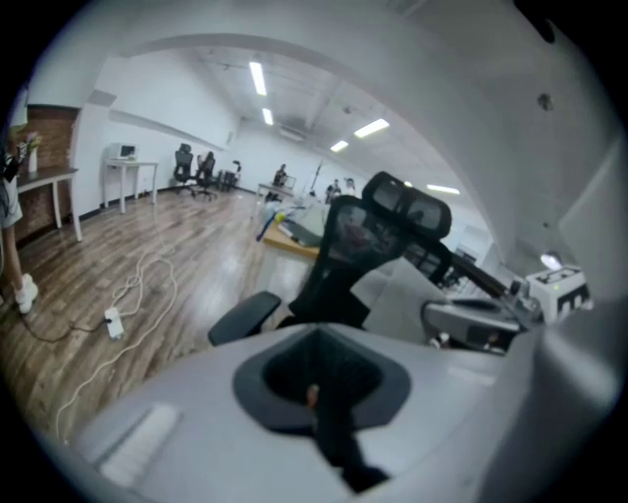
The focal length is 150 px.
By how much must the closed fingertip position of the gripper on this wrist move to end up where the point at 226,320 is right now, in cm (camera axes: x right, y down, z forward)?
(-22.0, 11.1, 19.4)

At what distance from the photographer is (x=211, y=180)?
9.486ft

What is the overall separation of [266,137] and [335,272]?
632.3cm

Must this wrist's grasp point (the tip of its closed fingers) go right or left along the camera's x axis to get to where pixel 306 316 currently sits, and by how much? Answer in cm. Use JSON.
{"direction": "left", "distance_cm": 4.3}

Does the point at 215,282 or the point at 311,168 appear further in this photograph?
the point at 311,168

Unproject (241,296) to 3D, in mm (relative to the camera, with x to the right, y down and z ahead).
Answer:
(-616, 374, 1148)

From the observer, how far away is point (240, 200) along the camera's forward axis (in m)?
4.026

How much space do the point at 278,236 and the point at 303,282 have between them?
1.192m

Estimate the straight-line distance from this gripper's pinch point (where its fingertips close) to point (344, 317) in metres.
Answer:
0.506

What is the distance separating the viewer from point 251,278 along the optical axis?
4.589 ft

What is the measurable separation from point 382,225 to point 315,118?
476.2 centimetres

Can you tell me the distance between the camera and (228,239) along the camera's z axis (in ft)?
6.162

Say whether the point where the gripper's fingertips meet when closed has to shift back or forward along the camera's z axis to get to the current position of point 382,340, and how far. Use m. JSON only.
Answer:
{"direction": "back", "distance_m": 0.033}

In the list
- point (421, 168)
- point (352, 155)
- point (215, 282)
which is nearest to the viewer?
point (215, 282)

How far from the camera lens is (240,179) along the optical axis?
511.3 cm

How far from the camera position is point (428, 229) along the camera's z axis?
465mm

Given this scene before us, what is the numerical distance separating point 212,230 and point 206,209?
1007 millimetres

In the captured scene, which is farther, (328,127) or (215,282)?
(328,127)

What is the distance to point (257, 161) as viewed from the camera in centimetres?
494.1

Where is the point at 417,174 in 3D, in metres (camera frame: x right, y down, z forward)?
(3.259, -2.469, 3.799)

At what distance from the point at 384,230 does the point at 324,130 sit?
5034mm

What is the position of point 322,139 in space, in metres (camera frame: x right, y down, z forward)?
(0.274, -4.021, 4.532)

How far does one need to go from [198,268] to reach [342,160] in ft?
19.078

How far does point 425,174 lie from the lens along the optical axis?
11.631 feet

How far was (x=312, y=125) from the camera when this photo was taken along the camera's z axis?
380.1 cm

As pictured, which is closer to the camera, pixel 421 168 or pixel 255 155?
pixel 421 168

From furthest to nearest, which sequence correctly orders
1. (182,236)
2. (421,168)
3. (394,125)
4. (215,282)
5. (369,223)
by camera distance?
(421,168) → (394,125) → (182,236) → (215,282) → (369,223)
